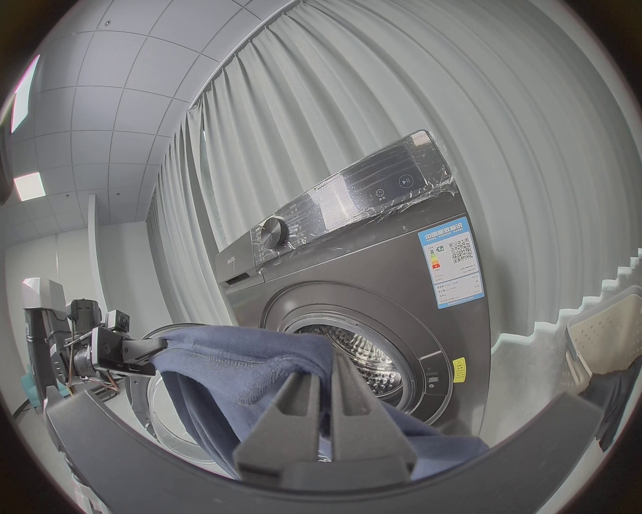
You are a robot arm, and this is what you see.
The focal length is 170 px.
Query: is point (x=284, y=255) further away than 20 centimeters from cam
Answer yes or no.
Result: Yes
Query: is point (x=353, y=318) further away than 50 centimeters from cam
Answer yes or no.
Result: No
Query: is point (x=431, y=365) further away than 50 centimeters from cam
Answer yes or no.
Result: No
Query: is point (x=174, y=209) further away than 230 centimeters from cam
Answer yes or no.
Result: No
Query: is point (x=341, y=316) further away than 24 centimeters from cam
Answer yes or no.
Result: Yes
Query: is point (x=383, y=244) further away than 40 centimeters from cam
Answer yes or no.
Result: No
